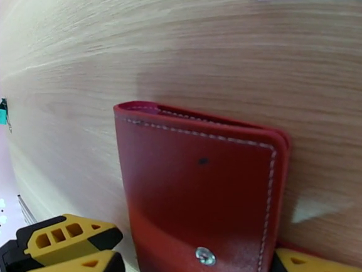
move to the card holder located at (201, 193) in tool frame: Right by 0.1 cm; up by 2.7 cm; forward by 1.0 cm
